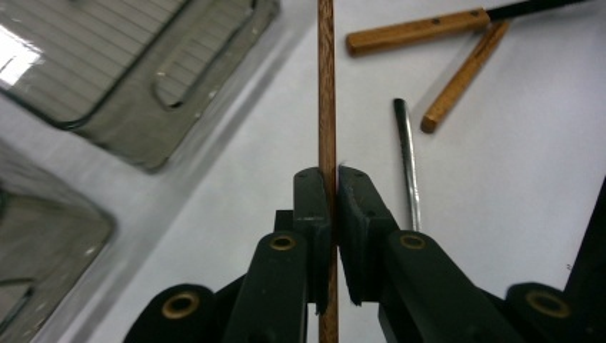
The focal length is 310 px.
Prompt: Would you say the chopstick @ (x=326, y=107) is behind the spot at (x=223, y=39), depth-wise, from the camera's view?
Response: Nope

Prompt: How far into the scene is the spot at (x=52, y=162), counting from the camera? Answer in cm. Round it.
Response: ~19 centimetres

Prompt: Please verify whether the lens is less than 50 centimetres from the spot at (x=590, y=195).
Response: Yep

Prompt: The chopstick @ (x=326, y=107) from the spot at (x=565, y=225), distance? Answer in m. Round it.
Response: ~0.19 metres

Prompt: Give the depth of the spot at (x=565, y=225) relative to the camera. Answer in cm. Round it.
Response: ~19 centimetres

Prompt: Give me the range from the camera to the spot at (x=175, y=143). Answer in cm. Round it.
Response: ~19 centimetres

